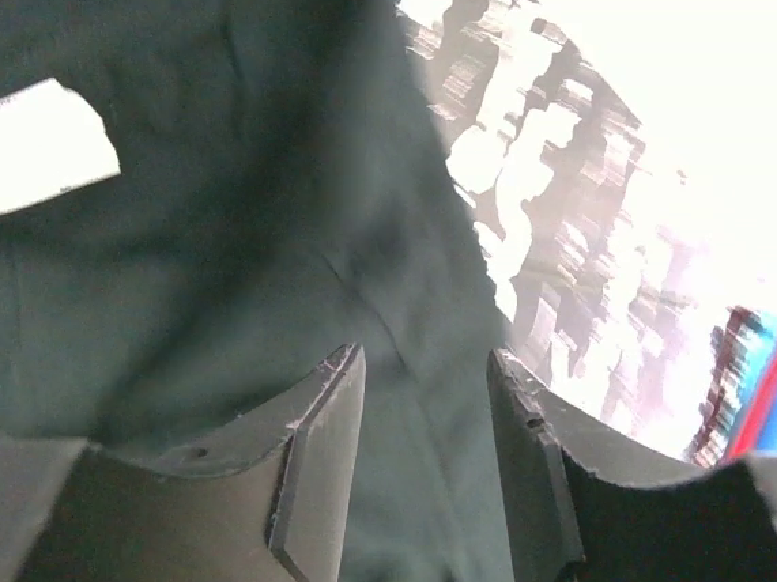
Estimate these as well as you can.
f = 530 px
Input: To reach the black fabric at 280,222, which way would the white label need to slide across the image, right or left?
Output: Right.
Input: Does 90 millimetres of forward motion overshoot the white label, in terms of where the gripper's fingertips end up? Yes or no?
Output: Yes.
